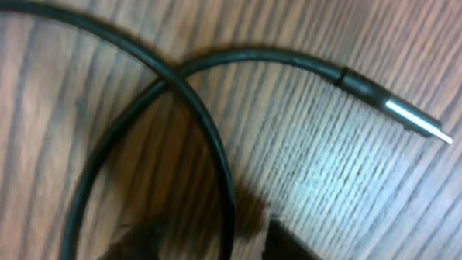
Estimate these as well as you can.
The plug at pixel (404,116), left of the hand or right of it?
Right

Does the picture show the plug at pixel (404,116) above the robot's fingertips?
Yes

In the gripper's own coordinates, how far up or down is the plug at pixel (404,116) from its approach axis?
Up: 43 millimetres

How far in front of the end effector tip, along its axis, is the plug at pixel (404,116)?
8 millimetres

